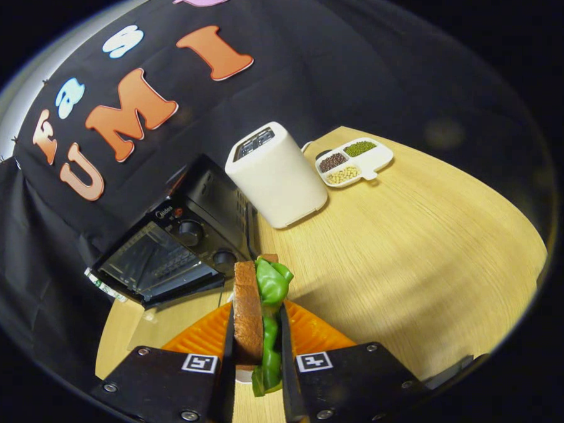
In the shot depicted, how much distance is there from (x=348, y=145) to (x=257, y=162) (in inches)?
11.35

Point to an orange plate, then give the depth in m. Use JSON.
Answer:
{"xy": [314, 332], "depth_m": 0.092}

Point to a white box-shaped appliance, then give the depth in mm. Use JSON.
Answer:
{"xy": [277, 175], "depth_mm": 307}

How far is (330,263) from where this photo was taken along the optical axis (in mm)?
275

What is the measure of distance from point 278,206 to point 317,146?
0.354 m

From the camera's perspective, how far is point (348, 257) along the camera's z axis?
0.269 meters

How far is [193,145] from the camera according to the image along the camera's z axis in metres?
0.615

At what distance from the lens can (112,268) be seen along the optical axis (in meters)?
0.310

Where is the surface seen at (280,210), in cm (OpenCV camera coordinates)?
(-0.2, -0.2, 34.5)

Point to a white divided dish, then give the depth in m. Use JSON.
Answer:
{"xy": [355, 161], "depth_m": 0.397}

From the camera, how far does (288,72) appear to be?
508 mm

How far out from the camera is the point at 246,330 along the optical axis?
92 mm

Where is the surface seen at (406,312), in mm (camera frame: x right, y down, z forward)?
(143, 123, 169)

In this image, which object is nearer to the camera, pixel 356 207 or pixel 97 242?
pixel 356 207

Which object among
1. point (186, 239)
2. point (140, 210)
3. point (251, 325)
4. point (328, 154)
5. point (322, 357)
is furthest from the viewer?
point (140, 210)

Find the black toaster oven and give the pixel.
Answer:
(177,248)

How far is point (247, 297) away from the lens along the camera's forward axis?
0.113 metres

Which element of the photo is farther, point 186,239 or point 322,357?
point 186,239

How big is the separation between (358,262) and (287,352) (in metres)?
0.209

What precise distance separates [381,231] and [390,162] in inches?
7.46

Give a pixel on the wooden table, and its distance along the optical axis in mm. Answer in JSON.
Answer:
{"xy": [415, 248], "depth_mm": 223}

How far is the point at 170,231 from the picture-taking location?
0.808ft
